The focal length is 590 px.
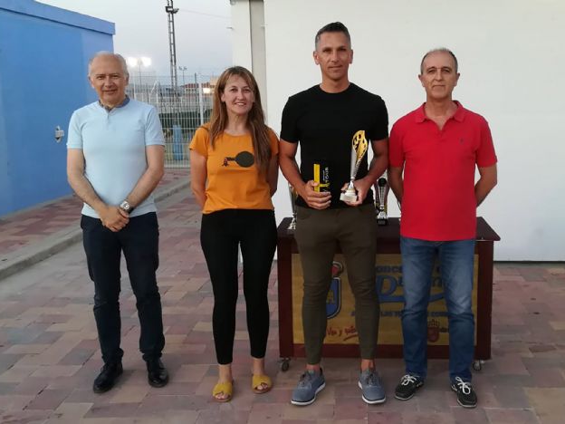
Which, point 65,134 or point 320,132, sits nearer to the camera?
point 320,132

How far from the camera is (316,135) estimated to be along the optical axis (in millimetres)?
2844

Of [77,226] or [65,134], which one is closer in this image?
[77,226]

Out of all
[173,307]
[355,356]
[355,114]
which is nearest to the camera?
[355,114]

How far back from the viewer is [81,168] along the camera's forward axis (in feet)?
10.1

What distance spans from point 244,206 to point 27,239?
497cm

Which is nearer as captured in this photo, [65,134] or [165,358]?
[165,358]

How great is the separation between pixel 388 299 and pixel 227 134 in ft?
4.50

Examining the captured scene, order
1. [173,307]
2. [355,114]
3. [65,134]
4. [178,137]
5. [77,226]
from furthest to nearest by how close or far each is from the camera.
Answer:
1. [178,137]
2. [65,134]
3. [77,226]
4. [173,307]
5. [355,114]

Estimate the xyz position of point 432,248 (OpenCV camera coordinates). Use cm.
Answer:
(75, 18, 297)

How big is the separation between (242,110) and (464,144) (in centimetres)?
108

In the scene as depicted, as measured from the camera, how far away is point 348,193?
8.91ft

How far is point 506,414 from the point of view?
2926 mm

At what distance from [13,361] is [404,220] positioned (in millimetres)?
2573

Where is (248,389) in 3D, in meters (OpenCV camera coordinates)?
(-0.19, 0.98, 3.28)

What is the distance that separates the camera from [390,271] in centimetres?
344

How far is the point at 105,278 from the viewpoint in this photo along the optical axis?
3178 millimetres

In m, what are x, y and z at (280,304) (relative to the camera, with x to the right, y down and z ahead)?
(-0.01, 0.55, 3.51)

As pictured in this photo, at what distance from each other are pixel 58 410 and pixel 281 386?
1182mm

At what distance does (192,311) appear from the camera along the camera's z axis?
4.56 metres

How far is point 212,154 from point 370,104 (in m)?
0.81

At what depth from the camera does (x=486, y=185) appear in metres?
2.98

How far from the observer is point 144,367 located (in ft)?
11.8
